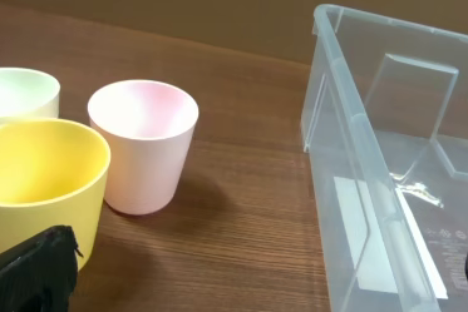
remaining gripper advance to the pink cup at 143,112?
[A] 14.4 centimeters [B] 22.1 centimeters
B
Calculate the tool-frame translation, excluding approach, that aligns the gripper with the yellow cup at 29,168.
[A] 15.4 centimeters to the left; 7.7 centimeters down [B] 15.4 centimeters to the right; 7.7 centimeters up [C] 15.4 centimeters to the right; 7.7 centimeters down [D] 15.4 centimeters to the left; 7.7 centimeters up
A
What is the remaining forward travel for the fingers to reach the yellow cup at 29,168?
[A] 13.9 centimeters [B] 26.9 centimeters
A
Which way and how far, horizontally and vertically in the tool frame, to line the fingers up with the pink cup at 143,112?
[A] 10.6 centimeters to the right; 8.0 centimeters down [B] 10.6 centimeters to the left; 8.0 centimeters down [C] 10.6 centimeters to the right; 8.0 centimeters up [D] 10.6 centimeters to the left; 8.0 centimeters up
B
